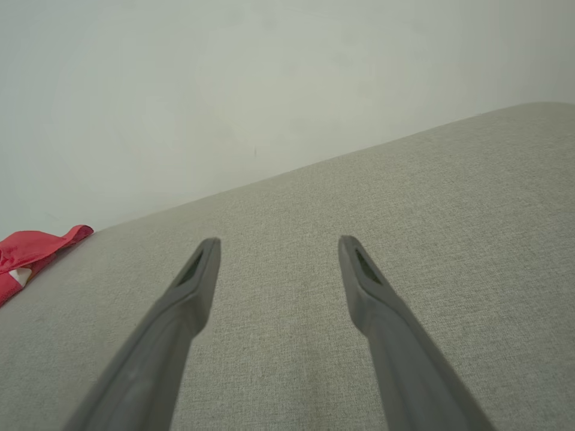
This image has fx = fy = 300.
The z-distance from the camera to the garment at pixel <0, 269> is 16.6 in.
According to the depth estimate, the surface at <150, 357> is 2.5 in from the camera.
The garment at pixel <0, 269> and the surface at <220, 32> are 20.9 in apart.
